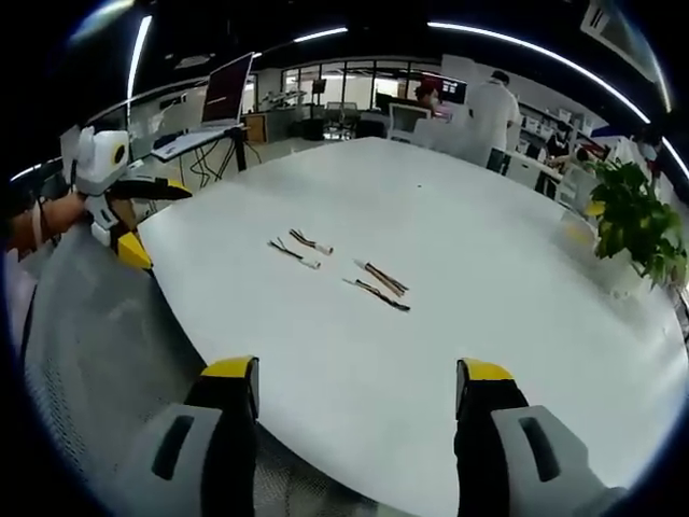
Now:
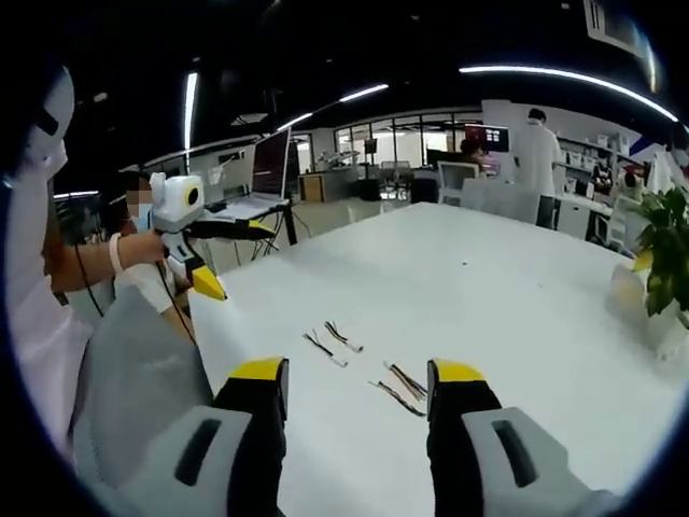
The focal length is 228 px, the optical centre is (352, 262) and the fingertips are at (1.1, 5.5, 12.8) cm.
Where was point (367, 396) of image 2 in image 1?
[343, 292]
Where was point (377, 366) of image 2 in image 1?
[349, 265]
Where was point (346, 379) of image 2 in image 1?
[318, 278]
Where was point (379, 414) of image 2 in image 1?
[357, 307]
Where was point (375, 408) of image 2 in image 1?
[352, 302]
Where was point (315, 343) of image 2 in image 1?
[282, 249]
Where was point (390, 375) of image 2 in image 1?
[365, 273]
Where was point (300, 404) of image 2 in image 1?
[272, 304]
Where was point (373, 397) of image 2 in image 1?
[349, 293]
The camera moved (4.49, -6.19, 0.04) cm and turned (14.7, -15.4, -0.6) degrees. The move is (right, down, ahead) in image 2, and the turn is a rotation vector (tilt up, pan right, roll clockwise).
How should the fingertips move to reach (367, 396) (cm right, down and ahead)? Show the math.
Match in image 1: (343, 292)
Lens distortion: significant, but it mostly cancels in the depth
Corrected for the turn = (343, 292) rotated by (-14.7, 15.4, 0.6) degrees = (407, 357)
Disparity in x = 407 − 367 = 40 px
Pixels from centre = 407 − 352 = 55 px
Depth = (focal length × move right − pixels from centre × move ahead) ÷ disparity = (228 × 4.49 − 55 × 0.04) ÷ 40 = (1023.72 − 2.2) ÷ 40 = 1021.52 ÷ 40 = 25.5 cm
Right of the camera ≈ 2.0 cm
Down from the camera ≈ 17.2 cm
Offset = (right, down, depth) − fingertips = (2.0, 17.2, 25.5) − (1.1, 5.5, 12.8) = (0.9, 11.7, 12.7) cm
Between the fingers? no
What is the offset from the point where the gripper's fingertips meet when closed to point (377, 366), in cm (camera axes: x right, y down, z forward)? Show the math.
Match in image 1: (349, 265)
Lens distortion: too large to triangulate
Estimated depth ≈ 29.5 cm
Right of the camera ≈ 3.5 cm
Down from the camera ≈ 14.6 cm
Offset = (right, down, depth) − fingertips = (3.5, 14.6, 29.5) − (1.1, 5.5, 12.8) = (2.4, 9.1, 16.7) cm
Between the fingers? no
